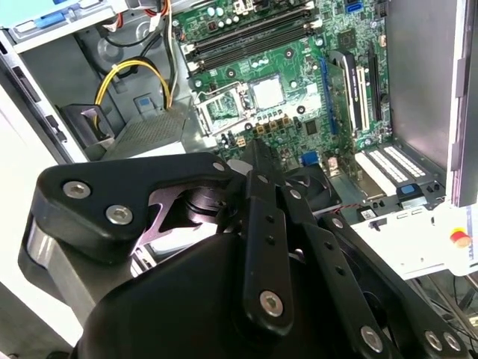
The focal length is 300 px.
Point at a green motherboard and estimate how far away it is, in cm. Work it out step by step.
Pixel: (267, 80)
Opposite edges: (194, 87), (388, 87)
Apparent span = 388 − 194 = 194 px
Physical span ≈ 25.5 cm
Depth = focal length × physical span ÷ apparent span = 300 × 25.5 ÷ 194 = 39.4 cm
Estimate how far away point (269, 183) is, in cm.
12.2
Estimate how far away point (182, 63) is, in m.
0.366
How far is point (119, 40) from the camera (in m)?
0.353
